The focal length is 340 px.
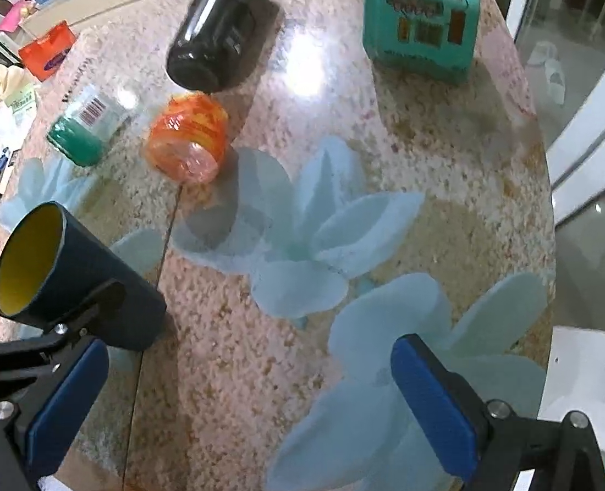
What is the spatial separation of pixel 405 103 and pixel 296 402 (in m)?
0.260

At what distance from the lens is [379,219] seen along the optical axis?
0.822 feet

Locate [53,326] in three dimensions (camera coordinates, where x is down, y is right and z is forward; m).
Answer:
(0.043, -0.126, 0.136)

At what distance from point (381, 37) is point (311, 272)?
0.194m

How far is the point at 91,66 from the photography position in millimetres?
372

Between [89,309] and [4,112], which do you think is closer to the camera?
[89,309]

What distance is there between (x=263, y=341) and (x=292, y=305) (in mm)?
34

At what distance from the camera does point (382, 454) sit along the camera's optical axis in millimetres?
205

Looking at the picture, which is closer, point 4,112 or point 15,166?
point 15,166

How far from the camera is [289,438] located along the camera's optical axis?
0.218m

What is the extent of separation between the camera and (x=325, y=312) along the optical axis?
0.785ft

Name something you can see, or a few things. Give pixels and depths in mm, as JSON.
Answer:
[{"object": "orange jar", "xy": [188, 136], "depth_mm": 226}, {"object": "cup", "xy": [84, 274], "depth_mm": 152}, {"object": "teal box", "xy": [419, 21], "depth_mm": 203}, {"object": "green-capped jar", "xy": [87, 125], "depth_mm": 268}, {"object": "stone-patterned table", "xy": [359, 131], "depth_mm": 272}, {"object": "black bottle", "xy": [221, 26], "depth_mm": 255}]

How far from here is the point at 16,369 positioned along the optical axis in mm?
108

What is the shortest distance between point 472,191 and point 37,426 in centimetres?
28.9

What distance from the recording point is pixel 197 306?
0.254m

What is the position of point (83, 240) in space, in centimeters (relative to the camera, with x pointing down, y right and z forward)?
(-0.2, -11.6, 15.3)

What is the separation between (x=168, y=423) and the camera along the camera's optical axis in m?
0.232
